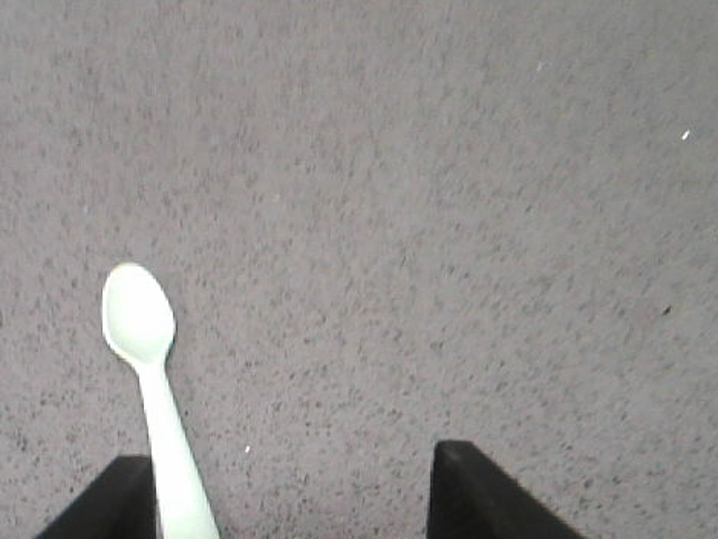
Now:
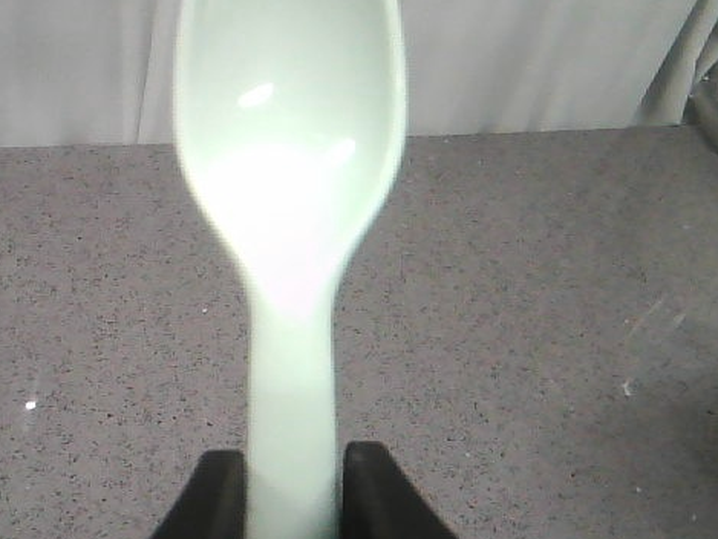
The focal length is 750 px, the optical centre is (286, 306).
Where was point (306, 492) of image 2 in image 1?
moved
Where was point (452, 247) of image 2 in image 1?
[712, 21]
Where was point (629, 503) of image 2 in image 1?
out of view
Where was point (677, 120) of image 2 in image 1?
out of view
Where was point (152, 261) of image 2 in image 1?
[350, 8]
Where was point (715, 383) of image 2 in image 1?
out of view
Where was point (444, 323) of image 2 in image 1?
[699, 103]
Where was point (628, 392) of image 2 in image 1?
out of view
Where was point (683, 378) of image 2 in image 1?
out of view
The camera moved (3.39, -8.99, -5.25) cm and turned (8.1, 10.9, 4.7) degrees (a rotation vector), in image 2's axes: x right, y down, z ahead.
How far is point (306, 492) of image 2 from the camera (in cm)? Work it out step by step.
In image 1: it moved, so can't triangulate
Depth by eye ≈ 10.3 cm
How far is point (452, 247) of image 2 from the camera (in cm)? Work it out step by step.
In image 1: (712, 21)
Lens distortion: small
Without the rotation = (712, 21) rotated by (-8.1, -10.9, -4.7) degrees = (509, 130)
Disparity in y = 130 - 247 = -117 px
Pixels from centre = 130 - 306 = -176 px
Depth = (focal length × move down - pixels from centre × move ahead) / disparity = (750 × (-8.99) - (-176) × (-5.25)) / (-117) = (-6742.5 - 924) / (-117) = -7666.5 / (-117) = 65.5 cm
